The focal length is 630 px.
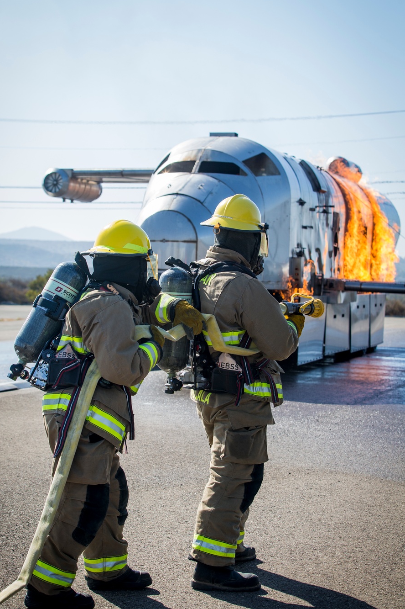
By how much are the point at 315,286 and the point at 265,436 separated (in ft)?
28.0

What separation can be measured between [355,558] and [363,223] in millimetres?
12435

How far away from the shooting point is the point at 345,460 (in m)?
6.19

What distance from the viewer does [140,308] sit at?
150 inches

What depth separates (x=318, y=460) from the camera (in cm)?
613

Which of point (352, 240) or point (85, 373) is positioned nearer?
point (85, 373)

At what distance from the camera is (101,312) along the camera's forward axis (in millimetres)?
3318

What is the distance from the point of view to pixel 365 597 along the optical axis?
3494 millimetres

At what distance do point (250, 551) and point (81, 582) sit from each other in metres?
1.07

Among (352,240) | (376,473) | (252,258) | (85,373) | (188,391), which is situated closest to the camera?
(85,373)

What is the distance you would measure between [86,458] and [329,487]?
2.70m

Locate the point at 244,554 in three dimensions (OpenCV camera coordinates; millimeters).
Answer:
(263, 1571, 3970)

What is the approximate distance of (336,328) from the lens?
13134mm

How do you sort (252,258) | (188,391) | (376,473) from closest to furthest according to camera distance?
1. (252,258)
2. (376,473)
3. (188,391)

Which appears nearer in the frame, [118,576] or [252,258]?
[118,576]

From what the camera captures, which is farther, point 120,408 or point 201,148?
point 201,148

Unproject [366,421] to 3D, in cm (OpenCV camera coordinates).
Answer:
(206, 147, 793)

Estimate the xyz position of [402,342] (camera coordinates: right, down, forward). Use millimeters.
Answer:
(6016, 1154, 19039)

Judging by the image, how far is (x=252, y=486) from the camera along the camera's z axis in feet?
12.4

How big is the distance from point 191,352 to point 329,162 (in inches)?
526

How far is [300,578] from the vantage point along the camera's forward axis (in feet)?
12.2

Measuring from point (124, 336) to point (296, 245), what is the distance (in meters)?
8.35

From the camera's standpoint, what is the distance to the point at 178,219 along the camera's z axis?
9506 mm
